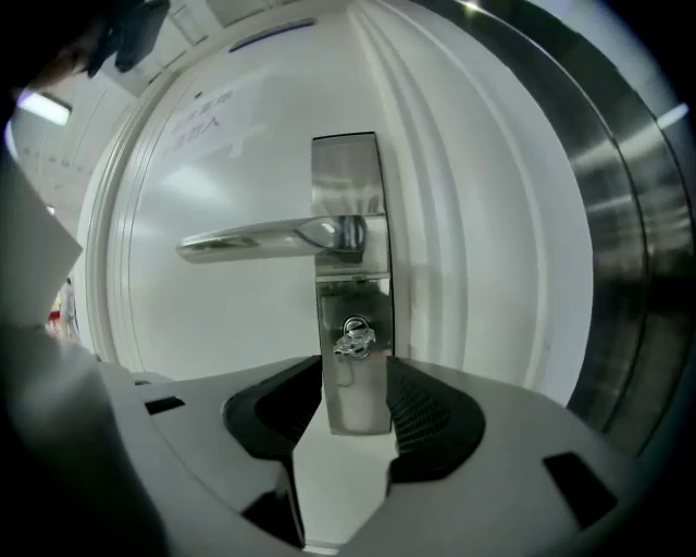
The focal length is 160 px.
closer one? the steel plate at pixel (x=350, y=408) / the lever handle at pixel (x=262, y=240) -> The lever handle
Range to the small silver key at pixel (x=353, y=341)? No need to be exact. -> ~137 mm
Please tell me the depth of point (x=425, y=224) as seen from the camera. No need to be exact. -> ~113 mm
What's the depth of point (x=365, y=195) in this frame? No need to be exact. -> ~140 mm
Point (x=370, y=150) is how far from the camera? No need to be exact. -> ~140 mm
